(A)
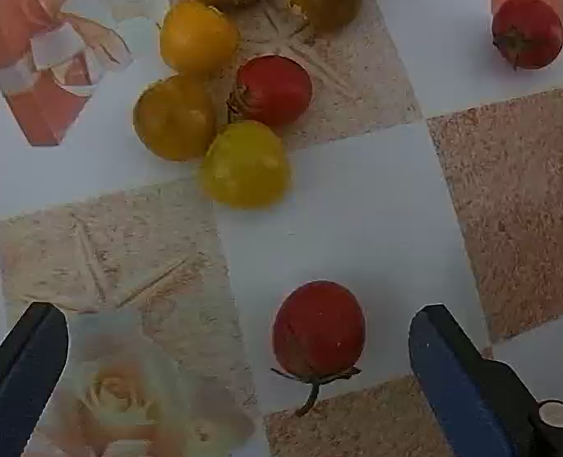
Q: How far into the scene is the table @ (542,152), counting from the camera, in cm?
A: That's 13.9 cm.
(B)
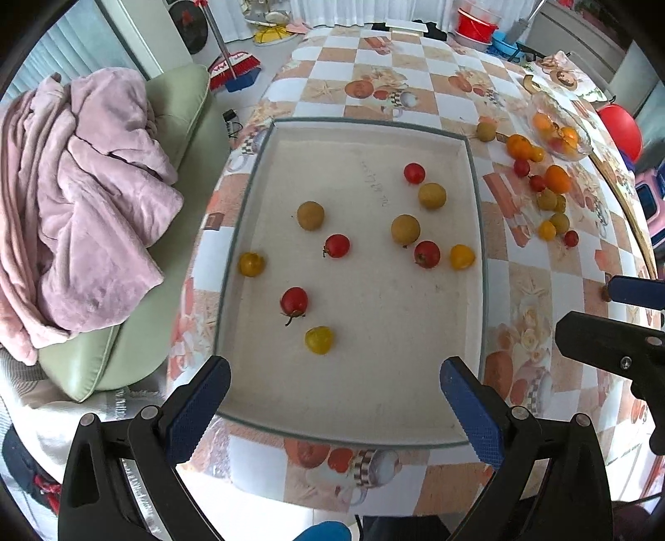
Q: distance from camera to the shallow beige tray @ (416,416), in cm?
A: 18.9 cm, roughly.
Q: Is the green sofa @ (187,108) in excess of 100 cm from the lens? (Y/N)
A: N
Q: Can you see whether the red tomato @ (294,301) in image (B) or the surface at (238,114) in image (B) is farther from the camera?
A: The surface at (238,114) in image (B) is more distant.
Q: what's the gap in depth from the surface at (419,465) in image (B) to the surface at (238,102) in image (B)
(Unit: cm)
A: Estimated 91.1 cm.
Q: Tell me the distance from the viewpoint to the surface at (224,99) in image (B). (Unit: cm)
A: I'd estimate 111.1 cm.
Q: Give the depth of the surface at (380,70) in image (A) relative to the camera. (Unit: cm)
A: It's 14.2 cm away.
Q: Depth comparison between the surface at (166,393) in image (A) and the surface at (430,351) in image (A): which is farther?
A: The surface at (166,393) in image (A), I'd say.
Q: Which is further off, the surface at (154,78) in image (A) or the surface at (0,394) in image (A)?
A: The surface at (154,78) in image (A) is more distant.
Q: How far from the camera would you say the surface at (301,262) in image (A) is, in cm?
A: 13.1 cm, roughly.
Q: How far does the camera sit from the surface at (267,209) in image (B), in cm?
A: 23.9 cm or so.
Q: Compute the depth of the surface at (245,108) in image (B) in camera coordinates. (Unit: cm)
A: 106.6 cm, roughly.
